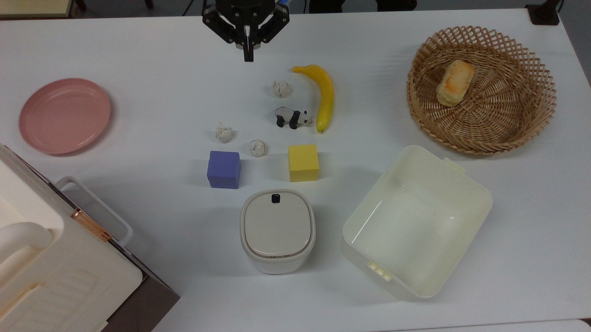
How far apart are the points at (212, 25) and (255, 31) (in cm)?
6.3
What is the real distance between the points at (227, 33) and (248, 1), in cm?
8.9
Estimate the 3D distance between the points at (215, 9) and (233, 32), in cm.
5.1
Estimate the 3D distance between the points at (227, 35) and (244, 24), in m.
0.03
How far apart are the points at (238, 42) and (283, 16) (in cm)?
8.4
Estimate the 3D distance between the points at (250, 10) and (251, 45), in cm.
6.7
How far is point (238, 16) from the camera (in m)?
0.58
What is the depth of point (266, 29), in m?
0.64
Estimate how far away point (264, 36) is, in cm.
62.7
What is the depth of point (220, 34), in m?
0.62
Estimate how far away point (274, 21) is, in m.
0.61
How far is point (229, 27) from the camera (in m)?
0.63
